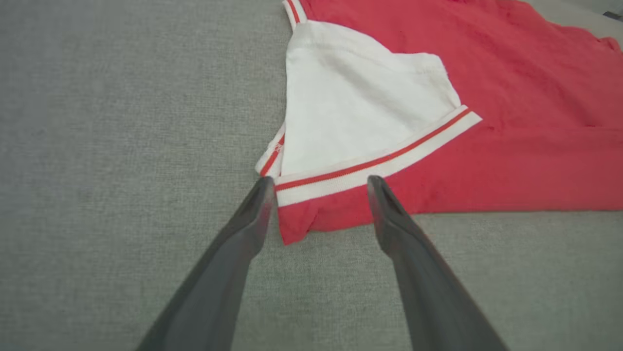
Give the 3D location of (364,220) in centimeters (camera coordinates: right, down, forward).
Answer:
(3.5, 3.4, 15.1)

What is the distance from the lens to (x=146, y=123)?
0.495 ft

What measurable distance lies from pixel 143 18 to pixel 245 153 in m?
0.142

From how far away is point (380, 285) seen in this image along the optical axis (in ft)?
0.479

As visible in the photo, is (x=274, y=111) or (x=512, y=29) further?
(x=512, y=29)

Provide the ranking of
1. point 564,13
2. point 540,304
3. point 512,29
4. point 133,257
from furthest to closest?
point 564,13 → point 512,29 → point 540,304 → point 133,257

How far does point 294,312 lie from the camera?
0.442ft

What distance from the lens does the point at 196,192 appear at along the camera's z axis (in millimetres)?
143

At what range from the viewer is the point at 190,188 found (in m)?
0.143

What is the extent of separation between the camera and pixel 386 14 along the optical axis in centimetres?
22.0

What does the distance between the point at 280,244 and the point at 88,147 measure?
13.2 centimetres

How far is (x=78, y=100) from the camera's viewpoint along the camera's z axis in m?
0.150

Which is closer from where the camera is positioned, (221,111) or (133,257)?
(133,257)

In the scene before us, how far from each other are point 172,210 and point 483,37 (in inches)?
12.32

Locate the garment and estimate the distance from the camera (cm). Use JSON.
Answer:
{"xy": [511, 73], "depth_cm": 22.1}

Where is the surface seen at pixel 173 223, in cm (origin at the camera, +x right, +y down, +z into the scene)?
(-7.9, 3.3, 13.6)

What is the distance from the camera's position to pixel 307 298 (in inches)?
5.42

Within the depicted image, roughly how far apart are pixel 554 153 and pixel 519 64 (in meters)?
0.095
